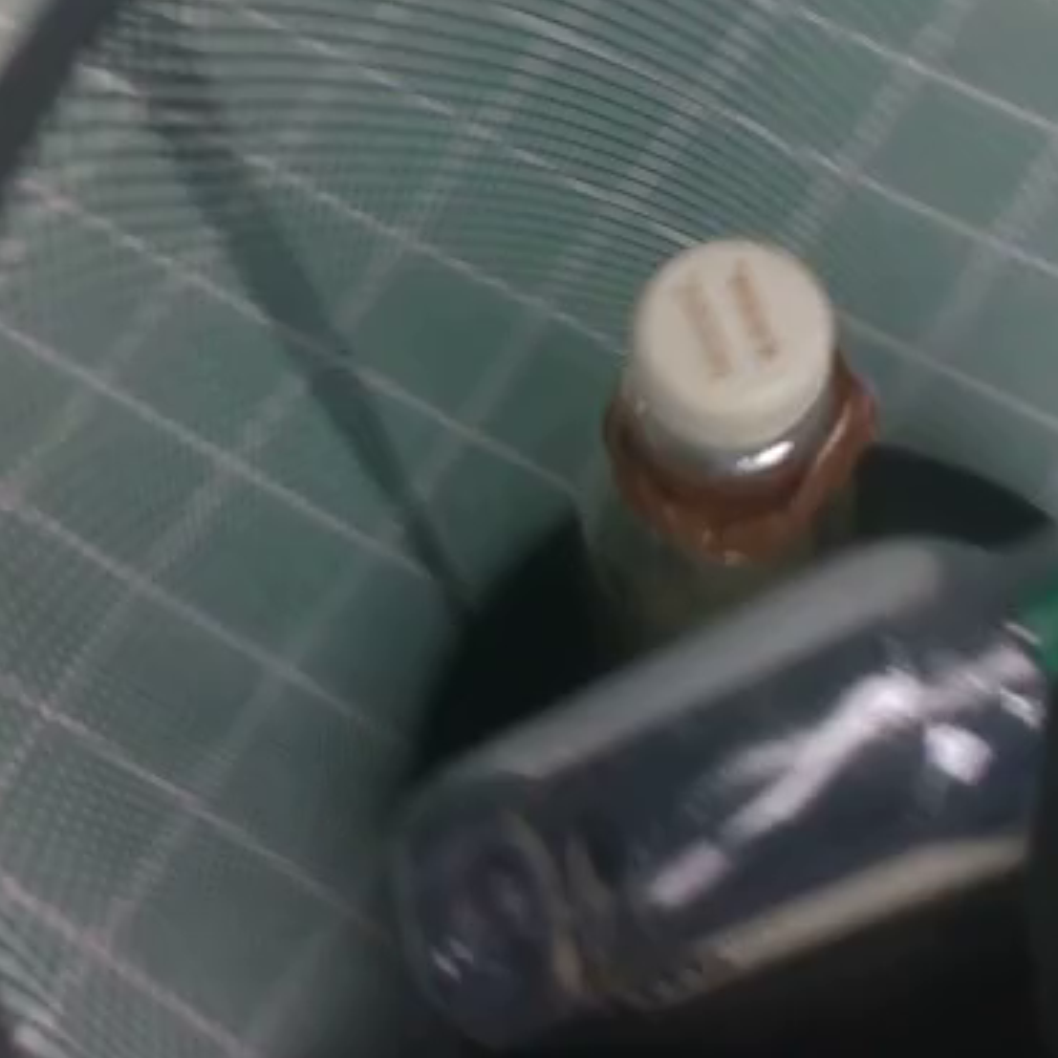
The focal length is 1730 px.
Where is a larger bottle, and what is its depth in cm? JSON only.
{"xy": [812, 769], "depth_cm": 31.5}
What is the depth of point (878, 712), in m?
0.310
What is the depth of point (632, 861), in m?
0.335
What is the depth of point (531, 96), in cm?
50.6
